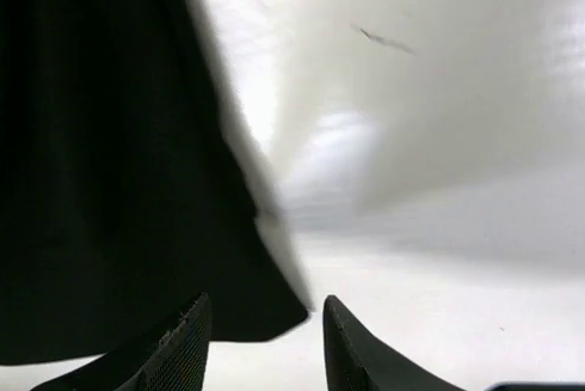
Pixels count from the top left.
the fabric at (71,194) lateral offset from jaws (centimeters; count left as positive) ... 7.6
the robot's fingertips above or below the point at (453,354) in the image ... above
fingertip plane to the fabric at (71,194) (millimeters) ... 48
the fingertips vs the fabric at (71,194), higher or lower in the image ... lower
